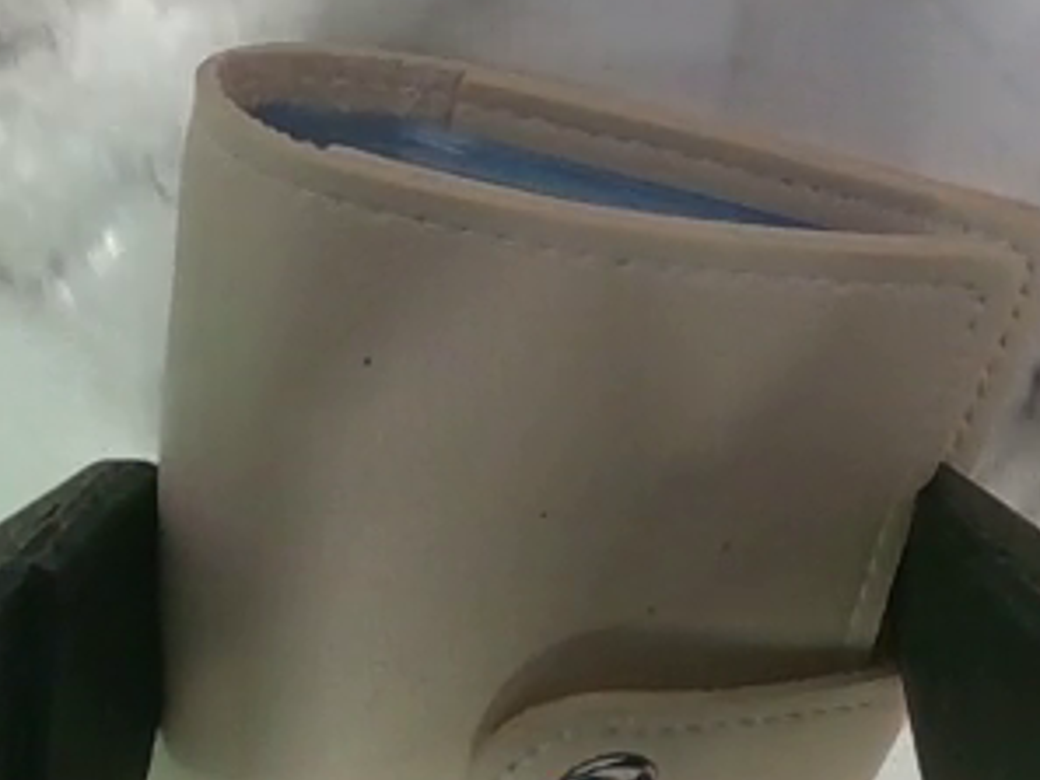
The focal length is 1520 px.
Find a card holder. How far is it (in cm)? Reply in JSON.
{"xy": [590, 362], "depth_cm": 11.5}
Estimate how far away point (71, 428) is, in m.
0.158
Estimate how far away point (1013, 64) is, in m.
0.133
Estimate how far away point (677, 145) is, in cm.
13.3
